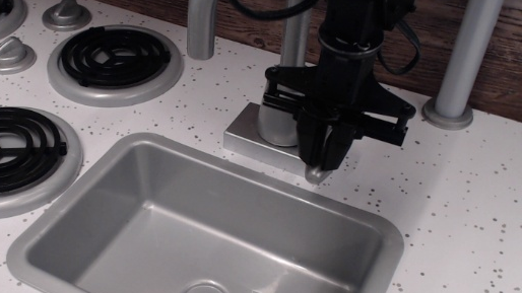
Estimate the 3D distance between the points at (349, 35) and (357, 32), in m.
0.006
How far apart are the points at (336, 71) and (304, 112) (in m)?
0.041
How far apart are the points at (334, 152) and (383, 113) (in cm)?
4.8
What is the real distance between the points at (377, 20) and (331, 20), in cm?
2.7
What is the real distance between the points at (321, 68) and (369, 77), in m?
0.048
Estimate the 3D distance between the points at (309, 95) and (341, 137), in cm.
3.7
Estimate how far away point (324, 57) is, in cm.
38.9
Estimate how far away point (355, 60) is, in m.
0.380
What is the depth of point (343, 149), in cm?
43.1
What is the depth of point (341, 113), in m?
0.427
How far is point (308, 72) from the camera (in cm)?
42.7
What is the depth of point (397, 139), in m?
0.417
